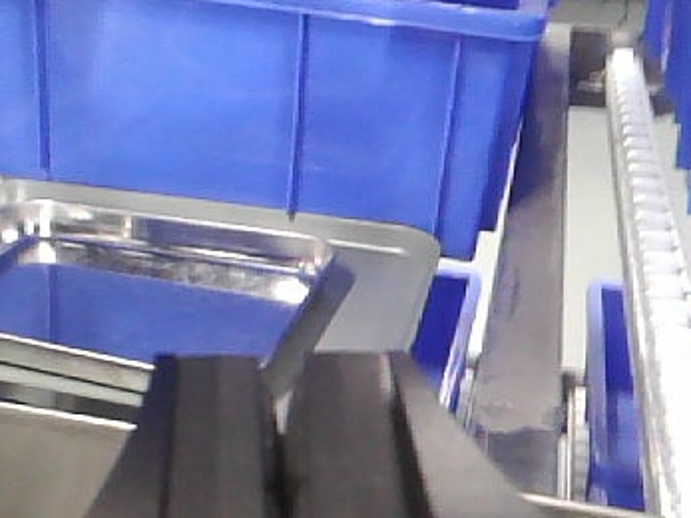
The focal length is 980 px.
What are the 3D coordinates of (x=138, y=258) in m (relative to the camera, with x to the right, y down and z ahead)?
(-0.138, 0.000, 0.652)

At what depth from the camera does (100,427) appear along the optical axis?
1.412 feet

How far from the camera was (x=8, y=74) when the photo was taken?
0.68m

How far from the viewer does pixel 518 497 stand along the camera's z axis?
9.2 centimetres

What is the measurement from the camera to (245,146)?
0.66 m

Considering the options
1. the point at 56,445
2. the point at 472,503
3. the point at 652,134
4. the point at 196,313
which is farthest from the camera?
the point at 652,134

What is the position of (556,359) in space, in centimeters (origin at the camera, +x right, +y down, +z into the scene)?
(10.4, 4.9, 51.3)

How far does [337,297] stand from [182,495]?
49.7 cm

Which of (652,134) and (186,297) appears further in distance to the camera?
(652,134)

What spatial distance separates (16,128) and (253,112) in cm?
18.5

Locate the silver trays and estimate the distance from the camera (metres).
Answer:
(96, 283), 0.620 metres

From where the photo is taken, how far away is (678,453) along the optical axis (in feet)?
1.65

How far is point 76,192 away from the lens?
0.70m

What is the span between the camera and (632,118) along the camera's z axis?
2.812ft

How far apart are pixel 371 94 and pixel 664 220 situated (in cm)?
23.2

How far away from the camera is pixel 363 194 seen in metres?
0.66

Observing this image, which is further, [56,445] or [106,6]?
[106,6]

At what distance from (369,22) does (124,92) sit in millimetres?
180
